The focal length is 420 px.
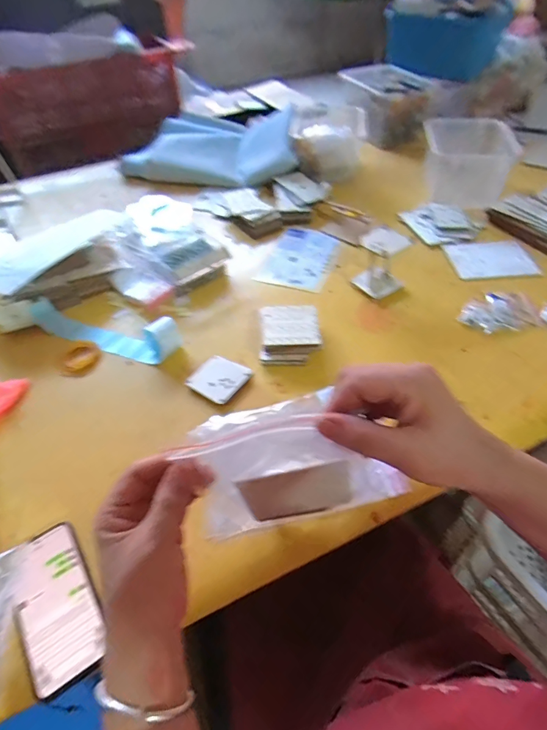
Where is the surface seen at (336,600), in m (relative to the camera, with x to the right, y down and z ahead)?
(0.083, 0.310, 0.553)

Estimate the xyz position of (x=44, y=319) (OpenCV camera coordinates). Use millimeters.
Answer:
(-404, -80, 739)

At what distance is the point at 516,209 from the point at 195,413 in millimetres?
826

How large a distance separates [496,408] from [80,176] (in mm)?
1214

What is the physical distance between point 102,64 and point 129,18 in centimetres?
35.9

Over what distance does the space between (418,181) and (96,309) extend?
867mm

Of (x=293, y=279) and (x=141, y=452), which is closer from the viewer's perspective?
(x=141, y=452)

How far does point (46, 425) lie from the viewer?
2.012ft

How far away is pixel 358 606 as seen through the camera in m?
0.548

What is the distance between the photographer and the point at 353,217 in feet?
2.993

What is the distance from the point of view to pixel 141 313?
0.768 metres

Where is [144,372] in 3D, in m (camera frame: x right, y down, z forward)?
(-0.206, 0.012, 0.670)

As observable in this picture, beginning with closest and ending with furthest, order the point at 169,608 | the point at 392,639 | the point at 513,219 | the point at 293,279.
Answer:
the point at 169,608
the point at 392,639
the point at 293,279
the point at 513,219

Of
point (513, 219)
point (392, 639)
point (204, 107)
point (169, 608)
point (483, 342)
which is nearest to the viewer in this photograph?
point (169, 608)

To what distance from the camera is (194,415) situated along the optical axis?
611mm

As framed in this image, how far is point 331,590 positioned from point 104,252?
702 millimetres

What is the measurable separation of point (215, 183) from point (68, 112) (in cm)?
88.5

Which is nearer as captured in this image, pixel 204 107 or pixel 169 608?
pixel 169 608

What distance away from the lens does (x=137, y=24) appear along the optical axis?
171.2 cm

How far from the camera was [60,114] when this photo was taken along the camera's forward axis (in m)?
1.576

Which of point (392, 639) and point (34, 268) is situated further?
point (34, 268)

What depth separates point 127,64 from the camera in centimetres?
152.8

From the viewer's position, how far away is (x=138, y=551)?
0.965ft
